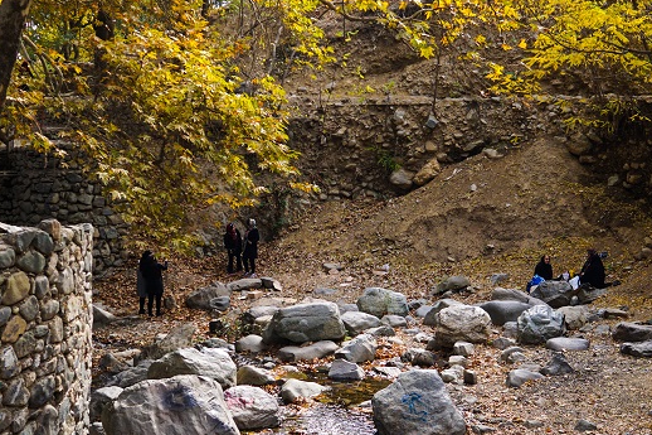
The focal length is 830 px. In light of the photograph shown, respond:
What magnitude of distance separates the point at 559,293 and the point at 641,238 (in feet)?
11.3

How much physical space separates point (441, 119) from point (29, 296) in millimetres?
15962

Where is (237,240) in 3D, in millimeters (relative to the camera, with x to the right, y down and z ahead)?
(-1903, 479, 17802)

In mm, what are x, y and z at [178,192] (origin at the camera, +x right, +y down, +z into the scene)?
(-2332, -402, 13064)

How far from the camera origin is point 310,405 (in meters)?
9.71

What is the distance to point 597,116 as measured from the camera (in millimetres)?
18923

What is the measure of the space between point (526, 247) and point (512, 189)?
195 cm

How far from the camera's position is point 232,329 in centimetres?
1328

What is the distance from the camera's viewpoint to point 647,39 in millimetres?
12726

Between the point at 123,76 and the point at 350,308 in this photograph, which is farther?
the point at 350,308

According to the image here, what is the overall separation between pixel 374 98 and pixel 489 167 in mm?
4193

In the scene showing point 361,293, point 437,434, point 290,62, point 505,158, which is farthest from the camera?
point 290,62

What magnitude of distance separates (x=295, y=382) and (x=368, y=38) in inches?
630

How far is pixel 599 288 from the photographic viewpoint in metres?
14.4

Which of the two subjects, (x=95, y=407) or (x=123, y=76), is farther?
(x=123, y=76)

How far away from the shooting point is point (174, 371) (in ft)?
30.1

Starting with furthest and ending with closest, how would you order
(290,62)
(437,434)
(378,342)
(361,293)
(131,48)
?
(290,62), (361,293), (378,342), (131,48), (437,434)

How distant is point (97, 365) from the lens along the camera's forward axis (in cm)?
1135

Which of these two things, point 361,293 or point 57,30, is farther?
point 361,293

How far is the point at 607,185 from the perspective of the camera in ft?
60.0

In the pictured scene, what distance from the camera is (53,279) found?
706 cm

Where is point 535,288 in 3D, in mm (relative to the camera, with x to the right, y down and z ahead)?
(3677, 1230, 14569)

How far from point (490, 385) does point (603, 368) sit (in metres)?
1.48
